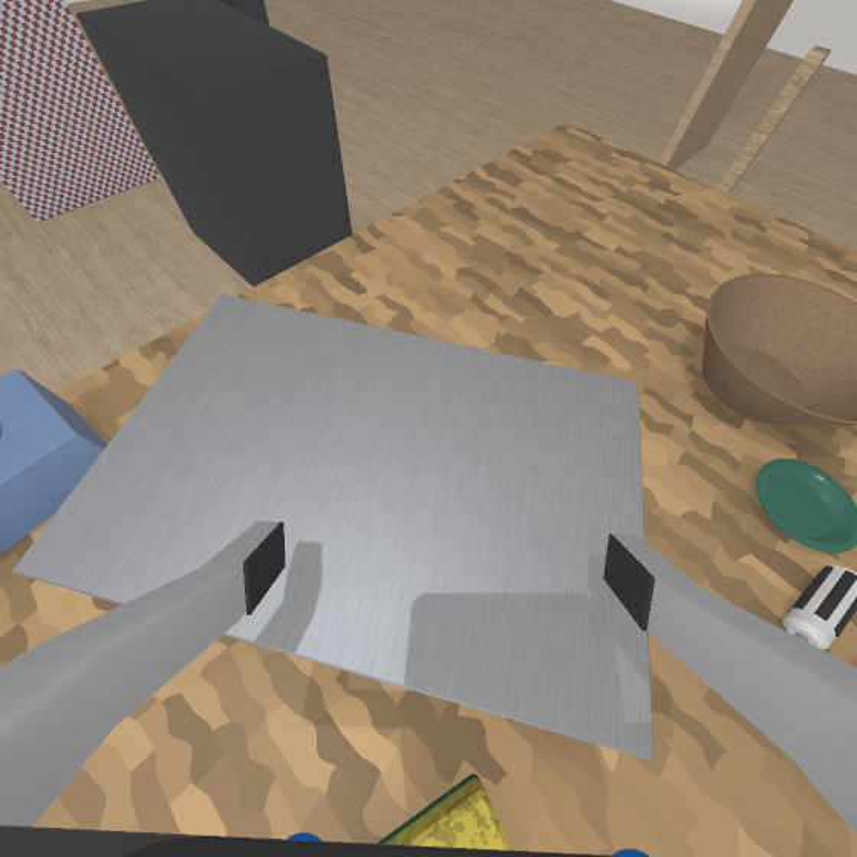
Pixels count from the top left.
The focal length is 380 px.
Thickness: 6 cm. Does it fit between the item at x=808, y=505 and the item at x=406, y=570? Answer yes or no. yes
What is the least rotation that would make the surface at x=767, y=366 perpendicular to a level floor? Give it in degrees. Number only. 90
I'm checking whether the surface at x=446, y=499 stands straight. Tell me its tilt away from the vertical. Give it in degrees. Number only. 90
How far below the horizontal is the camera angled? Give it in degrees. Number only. 61
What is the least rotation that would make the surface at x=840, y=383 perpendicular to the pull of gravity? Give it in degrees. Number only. 59
